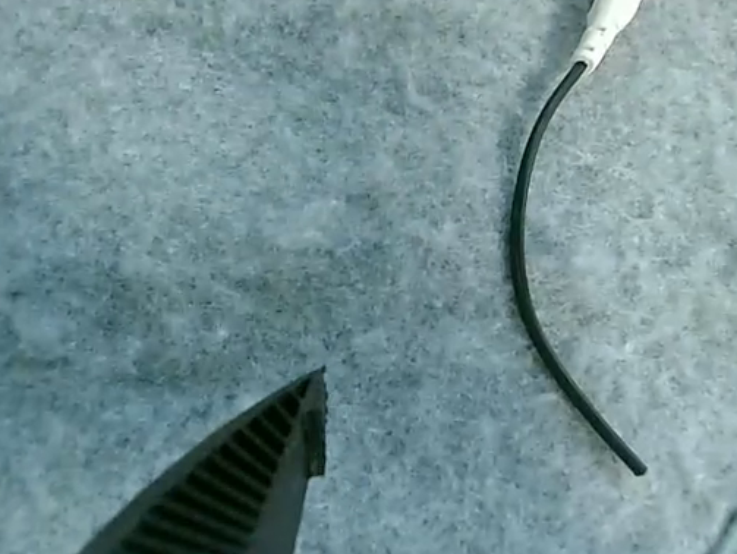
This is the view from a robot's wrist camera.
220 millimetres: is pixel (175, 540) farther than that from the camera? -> no
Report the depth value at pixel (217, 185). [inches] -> 9.3 inches
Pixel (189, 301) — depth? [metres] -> 0.225 metres
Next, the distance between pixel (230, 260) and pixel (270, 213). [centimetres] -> 2.1 centimetres
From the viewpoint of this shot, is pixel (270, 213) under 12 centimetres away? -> no
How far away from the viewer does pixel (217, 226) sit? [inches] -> 9.1 inches
